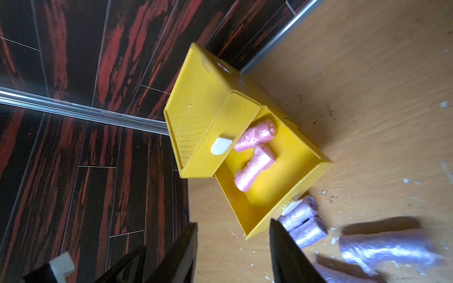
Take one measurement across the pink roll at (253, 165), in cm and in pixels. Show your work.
True size ≈ 10.1 cm
Edges: (235, 185), (270, 149)
Size in pixels = √((270 − 235)² + (185 − 149)²) = 50 px
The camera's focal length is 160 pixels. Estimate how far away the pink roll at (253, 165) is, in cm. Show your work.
Distance = focal length × true size ÷ size in pixels = 160 × 10.1 ÷ 50 = 32.3 cm
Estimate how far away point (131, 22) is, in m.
0.37
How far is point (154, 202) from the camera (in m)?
0.66
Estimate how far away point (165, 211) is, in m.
0.68
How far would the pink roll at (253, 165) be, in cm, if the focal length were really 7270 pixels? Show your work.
Distance = focal length × true size ÷ size in pixels = 7270 × 10.1 ÷ 50 = 1468.5 cm
